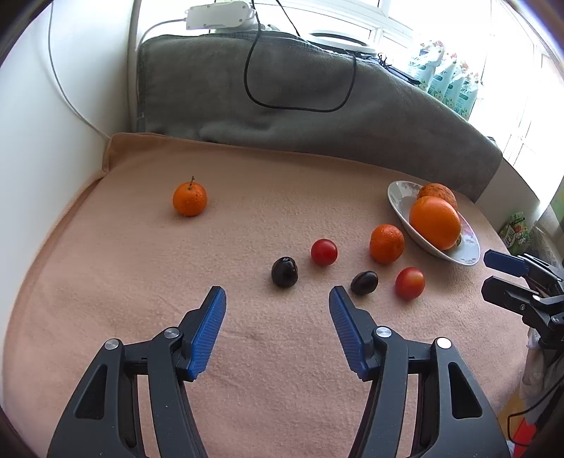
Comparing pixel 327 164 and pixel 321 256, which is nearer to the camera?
pixel 321 256

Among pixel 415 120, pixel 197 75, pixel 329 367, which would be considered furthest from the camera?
pixel 415 120

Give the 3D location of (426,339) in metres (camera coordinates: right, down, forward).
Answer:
(0.137, 0.097, 0.148)

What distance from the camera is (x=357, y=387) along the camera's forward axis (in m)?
0.117

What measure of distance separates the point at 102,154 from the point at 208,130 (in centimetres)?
17.7

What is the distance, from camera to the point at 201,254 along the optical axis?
0.183m

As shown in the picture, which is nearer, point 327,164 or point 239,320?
point 239,320

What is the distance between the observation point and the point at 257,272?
0.593 feet

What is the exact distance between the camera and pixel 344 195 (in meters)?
0.288

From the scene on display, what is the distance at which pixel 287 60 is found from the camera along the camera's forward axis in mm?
225

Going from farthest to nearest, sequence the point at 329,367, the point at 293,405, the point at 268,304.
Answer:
the point at 268,304 → the point at 329,367 → the point at 293,405

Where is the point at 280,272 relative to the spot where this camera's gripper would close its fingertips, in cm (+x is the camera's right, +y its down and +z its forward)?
(0.2, -0.5, 3.9)

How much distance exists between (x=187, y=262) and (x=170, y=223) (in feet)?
0.182

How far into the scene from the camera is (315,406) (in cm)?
10.7

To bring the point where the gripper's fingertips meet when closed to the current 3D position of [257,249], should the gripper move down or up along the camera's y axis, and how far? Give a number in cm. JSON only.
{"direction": "up", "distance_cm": 2.1}

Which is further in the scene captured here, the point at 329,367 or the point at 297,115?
the point at 297,115

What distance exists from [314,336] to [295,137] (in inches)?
10.76

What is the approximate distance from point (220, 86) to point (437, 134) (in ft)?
1.292

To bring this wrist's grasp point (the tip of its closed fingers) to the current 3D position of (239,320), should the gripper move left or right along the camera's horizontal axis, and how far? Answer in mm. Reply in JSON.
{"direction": "left", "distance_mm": 28}

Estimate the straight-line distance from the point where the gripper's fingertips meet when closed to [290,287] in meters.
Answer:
0.048

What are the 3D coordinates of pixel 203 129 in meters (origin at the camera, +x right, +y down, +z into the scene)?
(-0.121, -0.170, 0.307)

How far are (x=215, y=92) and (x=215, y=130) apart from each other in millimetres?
64

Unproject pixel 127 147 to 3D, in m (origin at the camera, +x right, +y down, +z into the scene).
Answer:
(-0.230, -0.133, 0.253)

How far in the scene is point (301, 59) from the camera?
0.225 m

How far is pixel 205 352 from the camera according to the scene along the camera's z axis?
0.078m

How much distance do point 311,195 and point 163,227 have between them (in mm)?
182

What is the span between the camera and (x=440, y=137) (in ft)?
0.999
